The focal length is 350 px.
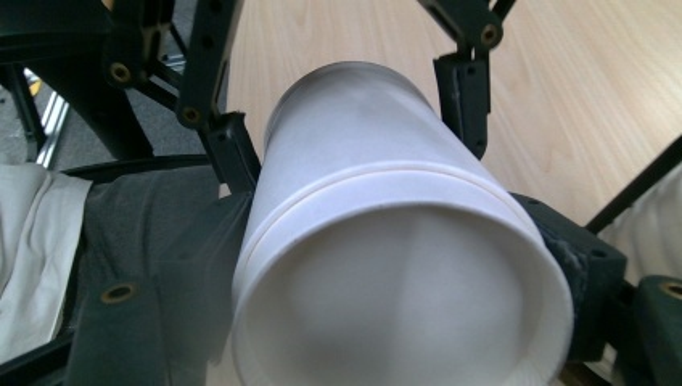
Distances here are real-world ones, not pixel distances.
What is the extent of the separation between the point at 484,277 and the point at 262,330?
0.046 meters

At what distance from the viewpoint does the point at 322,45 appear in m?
0.339

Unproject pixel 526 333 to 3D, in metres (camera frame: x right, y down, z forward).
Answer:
(0.040, 0.030, 0.075)

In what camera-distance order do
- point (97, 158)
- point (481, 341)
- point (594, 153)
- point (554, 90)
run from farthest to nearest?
point (97, 158) → point (554, 90) → point (594, 153) → point (481, 341)

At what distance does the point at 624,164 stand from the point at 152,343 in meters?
0.304

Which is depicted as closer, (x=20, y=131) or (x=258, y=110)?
(x=258, y=110)

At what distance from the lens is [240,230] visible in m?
0.080

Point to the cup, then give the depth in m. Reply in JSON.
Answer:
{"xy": [386, 266], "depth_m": 0.067}

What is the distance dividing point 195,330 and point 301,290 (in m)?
0.021

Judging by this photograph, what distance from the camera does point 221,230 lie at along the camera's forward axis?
0.076 metres

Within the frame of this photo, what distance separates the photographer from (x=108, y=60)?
10.0 centimetres

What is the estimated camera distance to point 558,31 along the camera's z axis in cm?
32.0

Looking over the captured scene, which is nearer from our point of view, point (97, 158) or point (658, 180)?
point (658, 180)

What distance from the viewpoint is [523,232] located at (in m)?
0.061

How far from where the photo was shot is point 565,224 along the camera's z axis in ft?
0.256

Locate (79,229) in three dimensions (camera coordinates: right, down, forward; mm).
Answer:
(-227, 32, 302)

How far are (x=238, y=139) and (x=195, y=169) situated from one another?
273 mm

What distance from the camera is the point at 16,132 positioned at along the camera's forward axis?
1.107 m
